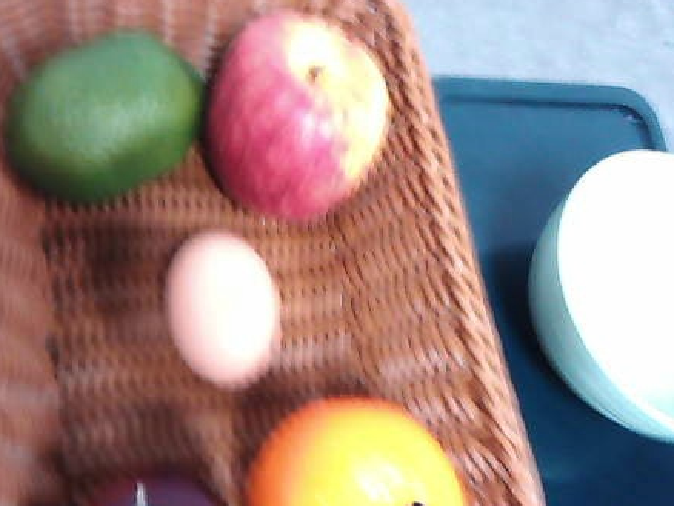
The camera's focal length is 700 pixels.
Question: Does the red-yellow apple fit in 200 millimetres of space side to side?
Options: Yes | No
Answer: Yes

Question: What distance is the green fruit from the camera at?
Options: 412 millimetres | 682 millimetres | 249 millimetres | 151 millimetres
Answer: 249 millimetres

Question: What's the pale egg's width?
Options: 21 millimetres | 43 millimetres
Answer: 43 millimetres

Question: What distance is there between the red-yellow apple seen at (297, 116) and the green fruit seen at (100, 116)?
Options: 146 millimetres | 301 millimetres | 70 millimetres
Answer: 70 millimetres

